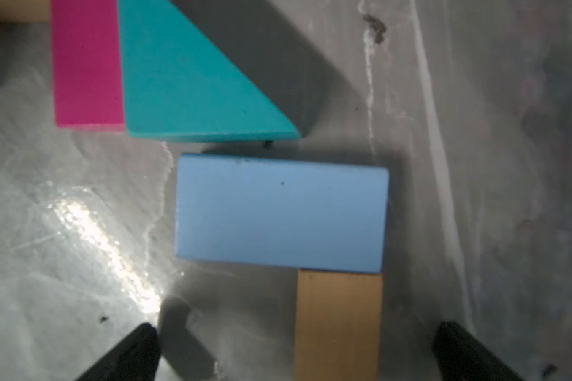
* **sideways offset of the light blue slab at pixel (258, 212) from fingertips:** left by 1 centimeter
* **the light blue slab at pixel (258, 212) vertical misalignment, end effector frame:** up by 4 centimeters
